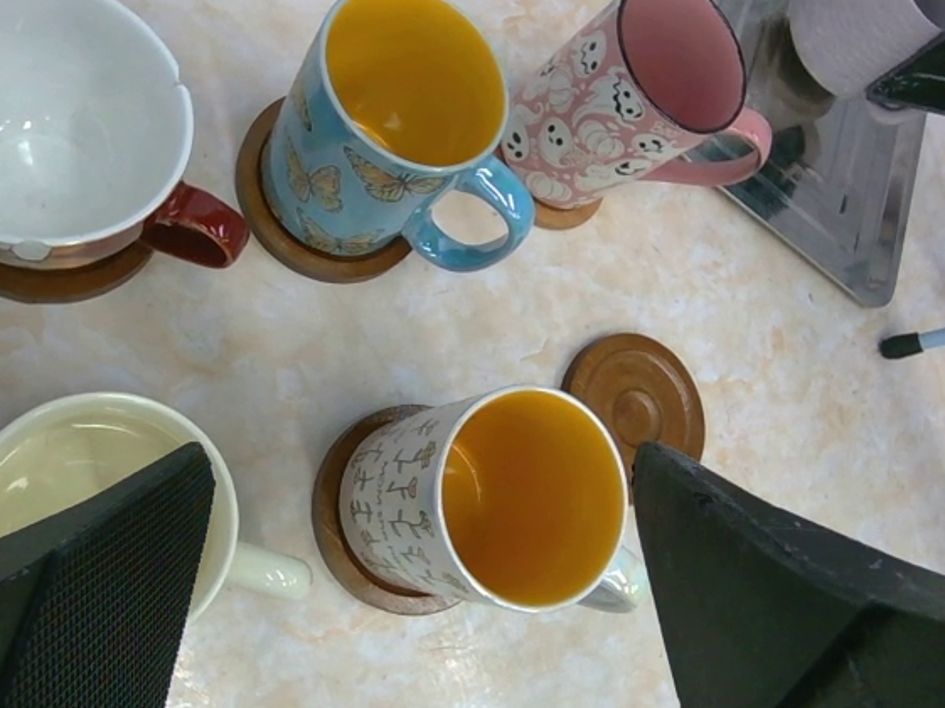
(1) How far forward until the jaws are level with the white-and-orange mug at (504,494) (millimeters)? Return JSON.
Solution: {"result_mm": 107}
(2) How far sideways must you move the gripper to be aligned with the white-and-orange mug at (504,494) (millimeters)? Return JSON. Count right as positive.
Solution: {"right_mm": 42}
